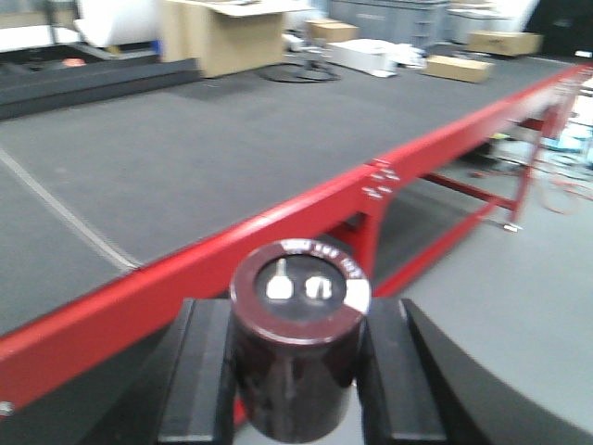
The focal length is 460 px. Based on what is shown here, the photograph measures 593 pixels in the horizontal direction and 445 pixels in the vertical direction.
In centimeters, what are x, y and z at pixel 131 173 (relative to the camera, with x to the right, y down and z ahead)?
(-32.4, -6.7, 90.5)

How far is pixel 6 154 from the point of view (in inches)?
38.00

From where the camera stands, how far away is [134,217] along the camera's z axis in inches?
30.18

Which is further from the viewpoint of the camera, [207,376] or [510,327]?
[510,327]

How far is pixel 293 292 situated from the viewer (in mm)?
102

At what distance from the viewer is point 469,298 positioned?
100.35 inches

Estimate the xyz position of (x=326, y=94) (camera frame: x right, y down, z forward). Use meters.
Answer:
(0.099, -0.355, 1.427)

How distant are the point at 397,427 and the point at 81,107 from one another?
134.7cm

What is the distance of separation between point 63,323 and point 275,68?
4.443 feet

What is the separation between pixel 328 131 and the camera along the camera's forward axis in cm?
112.9

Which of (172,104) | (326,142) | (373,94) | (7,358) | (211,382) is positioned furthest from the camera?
(373,94)

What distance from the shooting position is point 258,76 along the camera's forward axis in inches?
62.77

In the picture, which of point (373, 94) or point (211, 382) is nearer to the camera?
point (211, 382)

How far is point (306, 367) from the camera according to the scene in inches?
3.80

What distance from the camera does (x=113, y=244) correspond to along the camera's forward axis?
0.70 metres

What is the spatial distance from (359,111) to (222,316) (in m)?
1.23

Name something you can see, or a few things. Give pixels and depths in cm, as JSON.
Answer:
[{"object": "dark cylindrical capacitor", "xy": [298, 311], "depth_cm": 9.8}]

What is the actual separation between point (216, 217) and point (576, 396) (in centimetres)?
201.5
